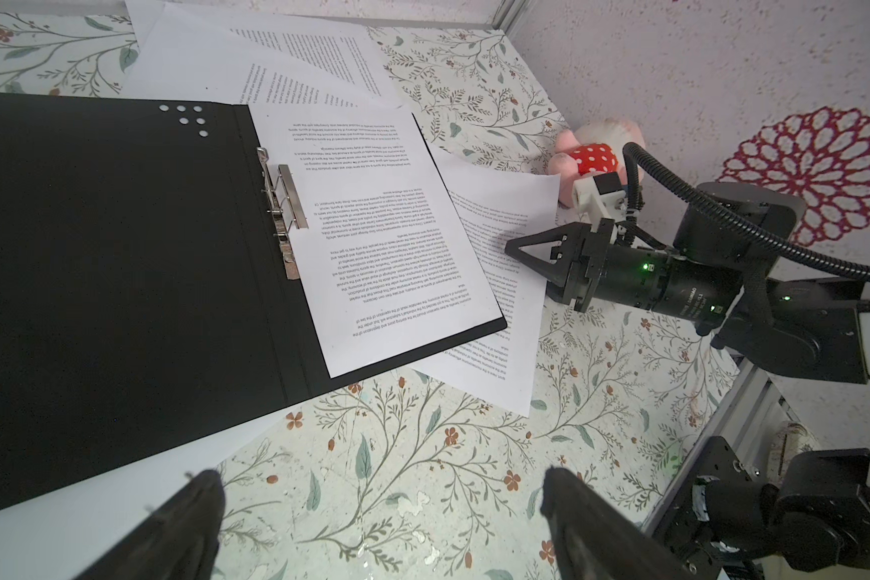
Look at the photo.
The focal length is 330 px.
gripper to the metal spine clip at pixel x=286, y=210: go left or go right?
Left
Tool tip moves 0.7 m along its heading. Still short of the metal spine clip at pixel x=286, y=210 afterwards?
No
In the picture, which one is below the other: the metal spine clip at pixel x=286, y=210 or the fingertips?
The fingertips
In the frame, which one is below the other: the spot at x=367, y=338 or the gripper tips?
The gripper tips
